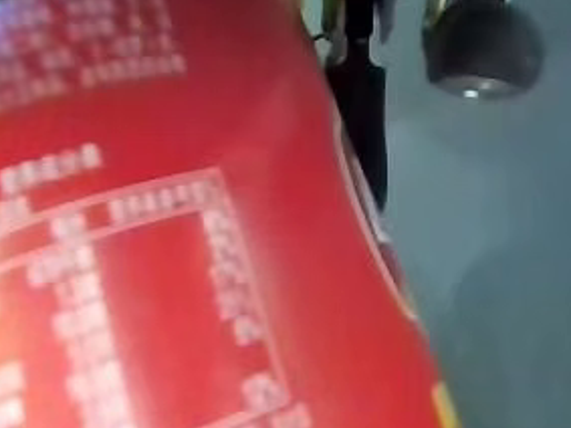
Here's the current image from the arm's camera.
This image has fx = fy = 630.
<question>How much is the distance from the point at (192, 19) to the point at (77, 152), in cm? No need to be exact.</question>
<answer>approximately 2 centimetres</answer>
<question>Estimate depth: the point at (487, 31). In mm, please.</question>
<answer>approximately 105 millimetres</answer>
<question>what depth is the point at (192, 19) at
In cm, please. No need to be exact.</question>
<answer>approximately 7 centimetres</answer>
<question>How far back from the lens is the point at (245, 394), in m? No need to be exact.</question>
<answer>approximately 0.07 metres</answer>
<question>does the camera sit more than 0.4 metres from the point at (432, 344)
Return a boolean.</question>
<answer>false</answer>
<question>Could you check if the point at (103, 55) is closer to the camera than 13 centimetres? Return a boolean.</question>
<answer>true</answer>
